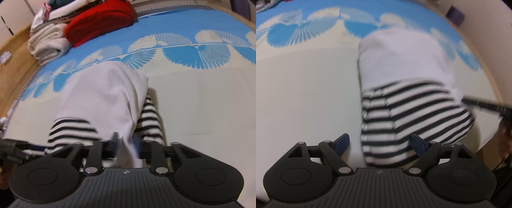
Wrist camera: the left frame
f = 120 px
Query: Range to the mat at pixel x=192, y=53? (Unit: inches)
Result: about 12.9 in
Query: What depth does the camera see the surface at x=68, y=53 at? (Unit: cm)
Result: about 85.9 cm
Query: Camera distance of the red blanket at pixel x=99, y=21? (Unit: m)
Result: about 0.677 m
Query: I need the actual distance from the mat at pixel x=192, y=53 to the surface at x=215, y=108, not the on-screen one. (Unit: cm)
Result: about 22.4 cm
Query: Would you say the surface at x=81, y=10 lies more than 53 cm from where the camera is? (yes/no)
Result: yes
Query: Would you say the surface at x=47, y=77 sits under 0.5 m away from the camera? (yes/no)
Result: no
